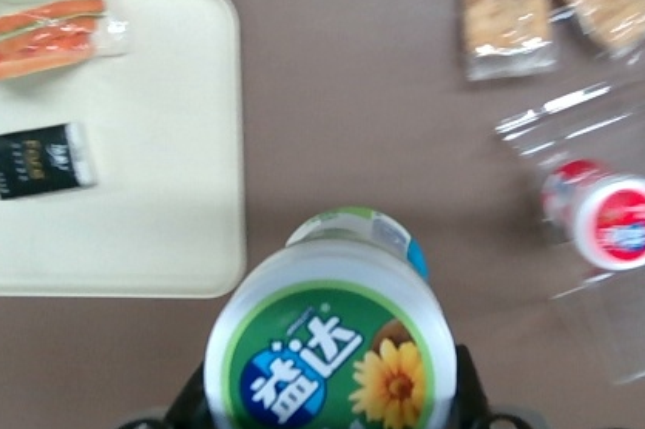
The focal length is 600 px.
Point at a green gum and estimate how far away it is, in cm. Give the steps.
Location: (330, 378)
Endpoints: (210, 409), (444, 316)
Apparent size = √((444 - 210)² + (409 - 316)²) = 252 px
Physical size ≈ 5.3 cm
Depth = focal length × physical size / apparent size = 600 × 5.3 / 252 = 12.6 cm
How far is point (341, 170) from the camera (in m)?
0.513
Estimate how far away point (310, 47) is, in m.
0.497
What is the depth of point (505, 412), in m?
0.111
